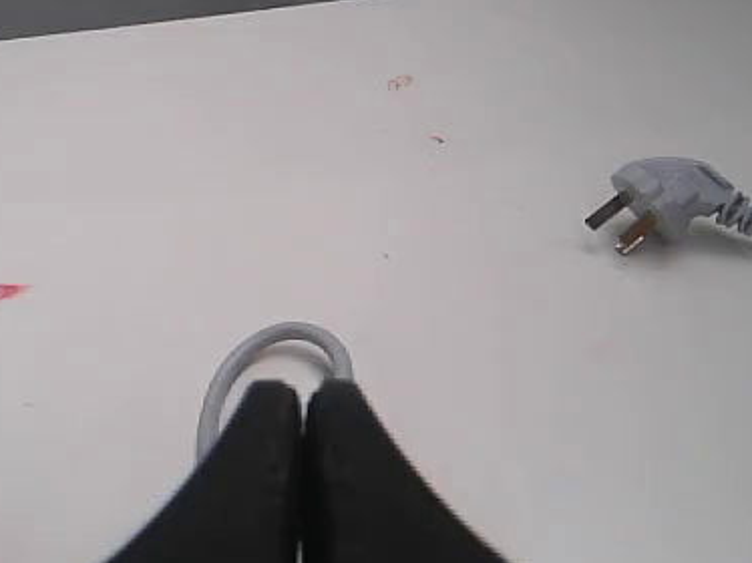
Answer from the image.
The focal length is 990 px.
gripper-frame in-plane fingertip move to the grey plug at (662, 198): 0.150 meters right; 0.055 meters down
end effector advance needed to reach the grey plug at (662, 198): 0.273 meters
